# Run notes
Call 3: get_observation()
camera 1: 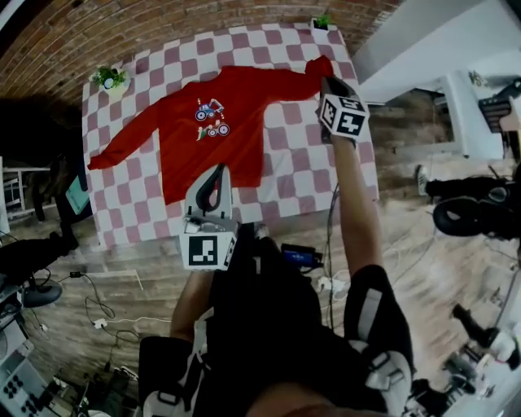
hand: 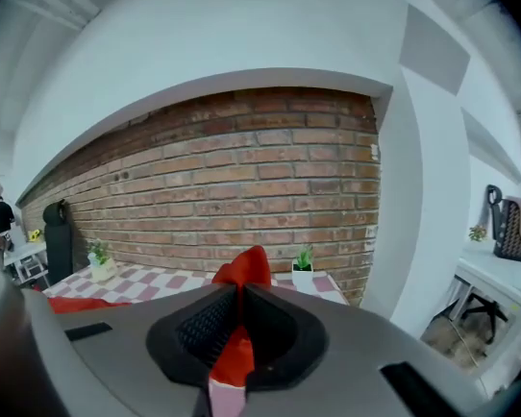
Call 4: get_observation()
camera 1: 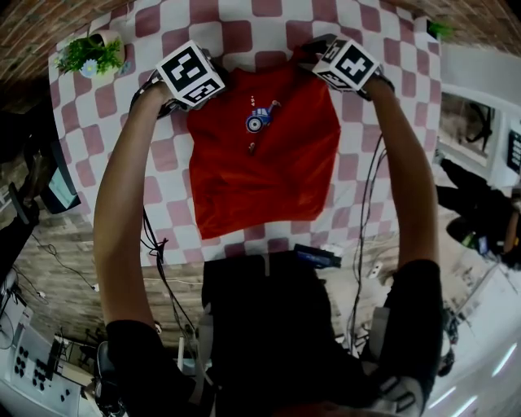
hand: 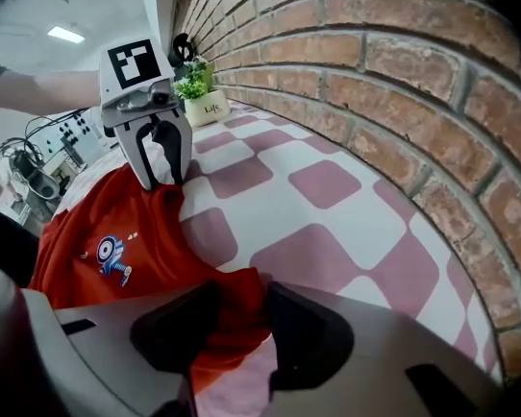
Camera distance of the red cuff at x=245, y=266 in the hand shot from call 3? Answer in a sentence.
The camera sees the red cuff at x=245, y=266 in the hand shot from call 3 at a depth of 4.6 inches.
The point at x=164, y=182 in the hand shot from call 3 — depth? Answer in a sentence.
The point at x=164, y=182 in the hand shot from call 3 has a depth from the camera of 19.4 inches.
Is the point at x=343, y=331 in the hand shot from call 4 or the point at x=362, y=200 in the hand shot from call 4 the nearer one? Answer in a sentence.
Of the point at x=343, y=331 in the hand shot from call 4 and the point at x=362, y=200 in the hand shot from call 4, the one in front from the camera's view is the point at x=343, y=331 in the hand shot from call 4.
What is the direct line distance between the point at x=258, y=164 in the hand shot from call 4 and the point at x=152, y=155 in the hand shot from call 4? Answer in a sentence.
From the point at x=258, y=164 in the hand shot from call 4 to the point at x=152, y=155 in the hand shot from call 4 it is 10.9 inches.
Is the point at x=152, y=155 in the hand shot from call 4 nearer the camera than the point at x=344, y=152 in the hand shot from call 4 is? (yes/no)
no
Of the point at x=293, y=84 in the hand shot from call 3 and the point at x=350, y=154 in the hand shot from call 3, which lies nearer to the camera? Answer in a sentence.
Looking at the point at x=293, y=84 in the hand shot from call 3 and the point at x=350, y=154 in the hand shot from call 3, what sits nearer the lens is the point at x=293, y=84 in the hand shot from call 3.
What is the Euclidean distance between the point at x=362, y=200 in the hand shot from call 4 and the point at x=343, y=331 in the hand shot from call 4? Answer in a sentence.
The Euclidean distance from the point at x=362, y=200 in the hand shot from call 4 to the point at x=343, y=331 in the hand shot from call 4 measures 6.2 inches.
